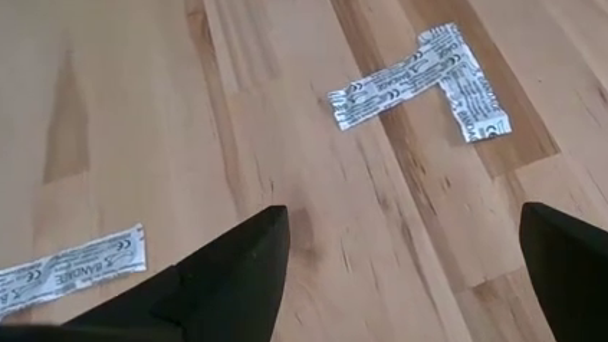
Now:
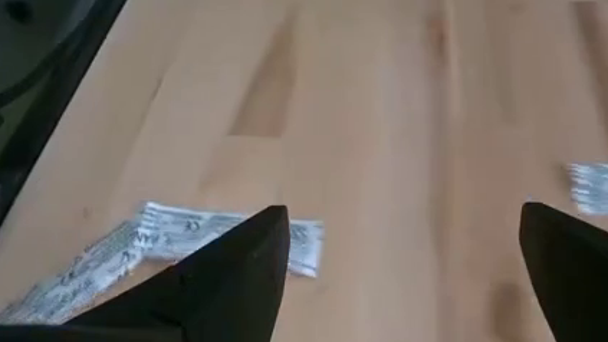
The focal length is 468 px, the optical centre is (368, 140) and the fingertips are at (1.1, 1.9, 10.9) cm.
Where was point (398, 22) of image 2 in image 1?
[163, 20]
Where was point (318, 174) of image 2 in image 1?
[128, 187]
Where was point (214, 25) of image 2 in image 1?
[0, 91]
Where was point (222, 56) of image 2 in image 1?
[16, 118]
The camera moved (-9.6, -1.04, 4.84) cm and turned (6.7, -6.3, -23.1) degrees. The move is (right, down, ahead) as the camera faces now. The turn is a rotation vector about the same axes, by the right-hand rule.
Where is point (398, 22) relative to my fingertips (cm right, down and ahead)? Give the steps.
Same point in image 1: (163, 20)
Lens distortion: small
Without the rotation = (163, 20) rotated by (-6.7, 6.3, 23.1) degrees = (274, 23)
Shift in x = 274 - 398 = -124 px
Pixels from centre = 274 - 368 = -94 px
Depth = (focal length × move right - pixels from centre × move ahead) / shift = (468 × (-9.6) - (-94) × 4.84) / (-124) = (-4492.8 - (-454.96)) / (-124) = -4037.84 / (-124) = 32.6 cm
Right of the camera = (x - centre x) × depth / focal length = (398 - 368) × 32.6 / 468 = 2.1 cm
Down from the camera = (y - centre y) × depth / focal length = (22 - 140) × 32.6 / 468 = -8.2 cm
From the fingertips = (right, down, depth) - fingertips = (2.1, -8.2, 32.6) - (1.1, 1.9, 10.9) = (1.0, -10.1, 21.7) cm
Is that point where the fingertips would close? no
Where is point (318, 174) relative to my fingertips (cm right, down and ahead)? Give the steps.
Same point in image 1: (128, 187)
Lens distortion: small
Without the rotation = (128, 187) rotated by (-6.7, 6.3, 23.1) degrees = (177, 153)
Shift in x = 177 - 318 = -141 px
Pixels from centre = 177 - 368 = -191 px
Depth = (focal length × move right - pixels from centre × move ahead) / shift = (468 × (-9.6) - (-191) × 4.84) / (-141) = (-4492.8 - (-924.44)) / (-141) = -3568.36 / (-141) = 25.3 cm
Right of the camera = (x - centre x) × depth / focal length = (318 - 368) × 25.3 / 468 = -2.7 cm
Down from the camera = (y - centre y) × depth / focal length = (174 - 140) × 25.3 / 468 = 1.8 cm
From the fingertips = (right, down, depth) - fingertips = (-2.7, 1.8, 25.3) - (1.1, 1.9, 10.9) = (-3.8, -0.1, 14.4) cm
Is that point where the fingertips would close? no
